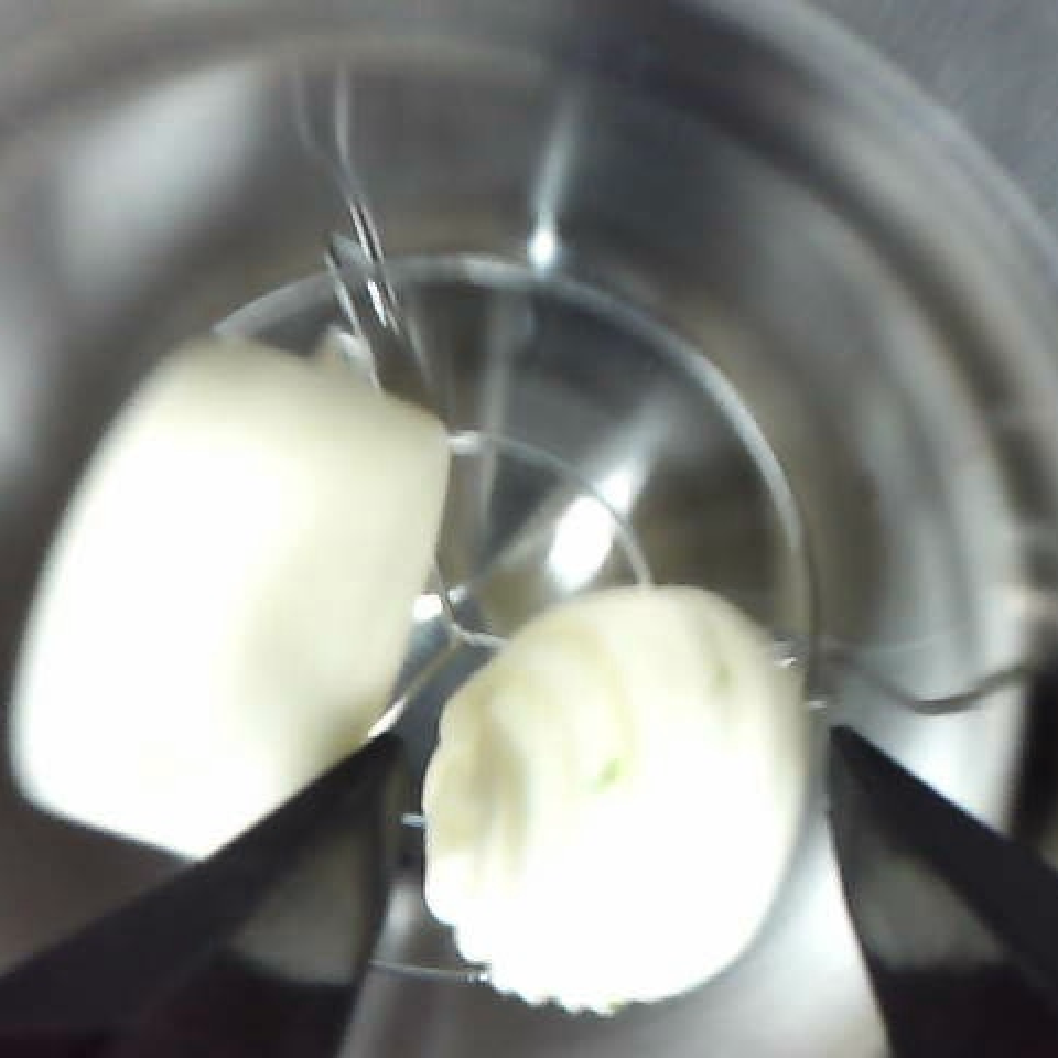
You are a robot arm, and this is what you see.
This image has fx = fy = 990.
<question>With x increasing rightward in the image, would sorting the list [the smooth bun at (225, 596), the ridged bun at (620, 794)] by ascending x leave it unchanged?</question>
<answer>yes</answer>
<question>Which appears later when sweeping across the photo from right to left, the ridged bun at (620, 794) or the smooth bun at (225, 596)?</question>
<answer>the smooth bun</answer>
